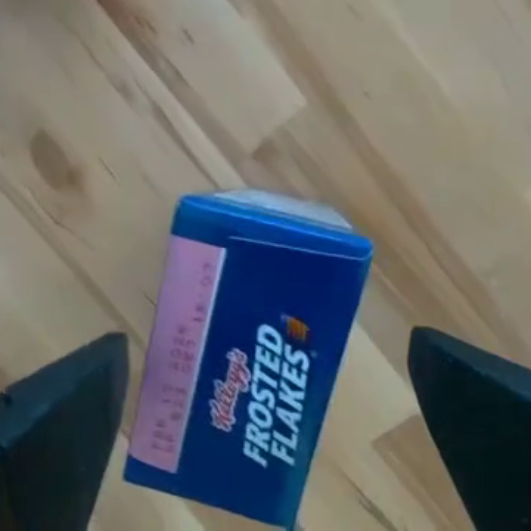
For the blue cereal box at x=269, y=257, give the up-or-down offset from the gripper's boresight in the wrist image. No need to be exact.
Up: 1 inch
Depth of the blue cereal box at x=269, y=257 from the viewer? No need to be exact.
4 inches
